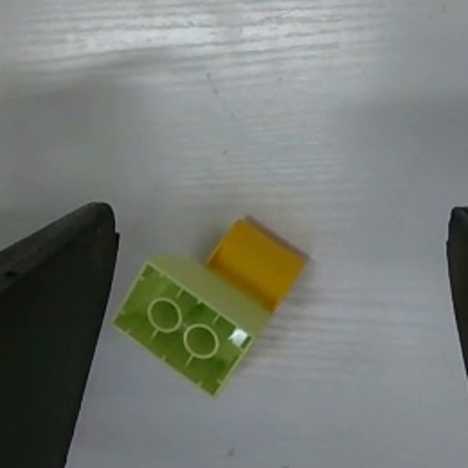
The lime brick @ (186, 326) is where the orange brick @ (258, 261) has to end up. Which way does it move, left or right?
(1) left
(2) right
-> 1
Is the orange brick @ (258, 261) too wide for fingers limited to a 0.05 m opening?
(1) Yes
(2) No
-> 2
